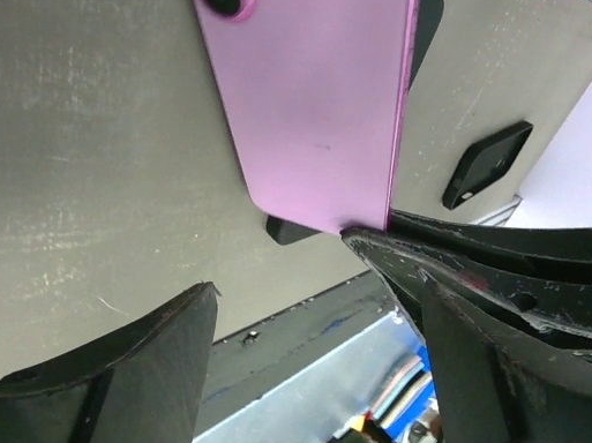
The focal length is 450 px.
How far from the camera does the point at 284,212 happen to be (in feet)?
0.737

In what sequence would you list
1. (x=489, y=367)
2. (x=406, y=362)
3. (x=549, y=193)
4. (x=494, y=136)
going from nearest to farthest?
(x=489, y=367), (x=494, y=136), (x=549, y=193), (x=406, y=362)

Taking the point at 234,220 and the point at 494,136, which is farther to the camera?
the point at 494,136

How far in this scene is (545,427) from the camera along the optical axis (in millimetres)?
65

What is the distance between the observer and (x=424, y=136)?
0.346 m

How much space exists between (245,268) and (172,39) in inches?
6.00

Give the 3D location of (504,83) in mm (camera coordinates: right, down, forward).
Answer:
(187, -124, 398)

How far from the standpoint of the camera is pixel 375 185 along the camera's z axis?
0.588ft

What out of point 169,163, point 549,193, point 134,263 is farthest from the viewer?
point 549,193

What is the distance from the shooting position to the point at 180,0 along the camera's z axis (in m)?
0.147

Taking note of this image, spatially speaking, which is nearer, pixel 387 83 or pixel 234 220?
pixel 387 83

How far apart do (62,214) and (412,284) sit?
152 mm

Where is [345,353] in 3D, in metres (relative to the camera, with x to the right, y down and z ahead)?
(0.062, 0.165, 0.556)

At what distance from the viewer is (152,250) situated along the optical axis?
209 mm

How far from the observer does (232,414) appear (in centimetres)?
39.5

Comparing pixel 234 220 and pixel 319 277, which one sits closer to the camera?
pixel 234 220

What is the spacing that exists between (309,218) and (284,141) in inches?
1.97

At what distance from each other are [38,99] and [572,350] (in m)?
0.206

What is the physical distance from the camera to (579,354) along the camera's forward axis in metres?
0.170

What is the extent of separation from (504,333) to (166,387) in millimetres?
77

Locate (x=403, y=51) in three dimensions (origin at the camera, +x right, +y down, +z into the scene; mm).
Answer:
(30, -48, 128)

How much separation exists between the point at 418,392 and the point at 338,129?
34.22 inches

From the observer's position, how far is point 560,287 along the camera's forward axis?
173 millimetres
